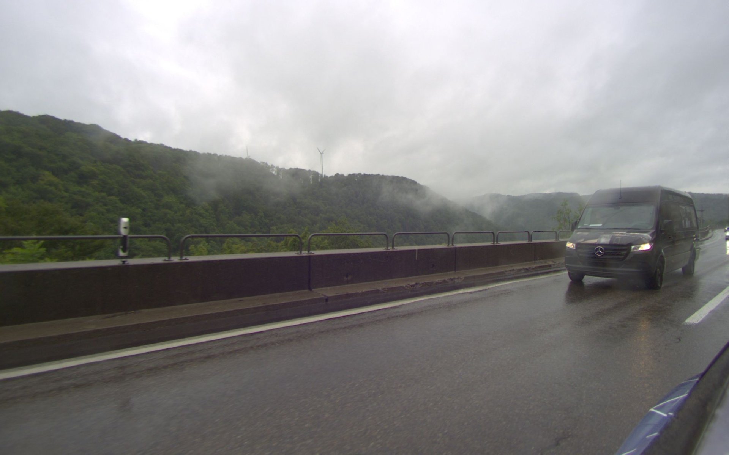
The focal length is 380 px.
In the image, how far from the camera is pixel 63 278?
17.0 ft

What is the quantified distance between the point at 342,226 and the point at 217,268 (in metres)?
41.6

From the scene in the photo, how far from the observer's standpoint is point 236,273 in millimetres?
6703

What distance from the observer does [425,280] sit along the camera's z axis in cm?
908

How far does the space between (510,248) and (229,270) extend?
9.70m

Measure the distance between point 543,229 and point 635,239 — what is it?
6.11 metres

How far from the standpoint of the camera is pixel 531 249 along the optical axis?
45.4 feet

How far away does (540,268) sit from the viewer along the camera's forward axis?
41.9 ft

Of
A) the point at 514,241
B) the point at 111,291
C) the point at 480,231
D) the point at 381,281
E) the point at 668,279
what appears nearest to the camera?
the point at 111,291

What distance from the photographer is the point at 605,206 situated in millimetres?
11046

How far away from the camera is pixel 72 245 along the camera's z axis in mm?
14856

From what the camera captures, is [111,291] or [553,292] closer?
[111,291]

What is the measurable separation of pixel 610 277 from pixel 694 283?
2.52 m

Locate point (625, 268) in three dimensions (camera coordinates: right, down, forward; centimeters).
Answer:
(625, 103, 885)

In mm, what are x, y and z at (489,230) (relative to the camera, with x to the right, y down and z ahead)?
(4262, 231, 12387)

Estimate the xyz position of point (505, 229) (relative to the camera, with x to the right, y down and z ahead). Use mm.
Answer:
(5008, 226, 12969)

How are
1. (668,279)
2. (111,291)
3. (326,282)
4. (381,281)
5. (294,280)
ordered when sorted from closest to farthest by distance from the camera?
(111,291) → (294,280) → (326,282) → (381,281) → (668,279)

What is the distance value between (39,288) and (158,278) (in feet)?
4.64

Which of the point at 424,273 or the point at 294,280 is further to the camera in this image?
the point at 424,273

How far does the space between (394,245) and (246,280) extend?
3.96m

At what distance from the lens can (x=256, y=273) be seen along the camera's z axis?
6955 millimetres

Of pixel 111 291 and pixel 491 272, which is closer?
pixel 111 291

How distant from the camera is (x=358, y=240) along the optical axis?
4753 cm
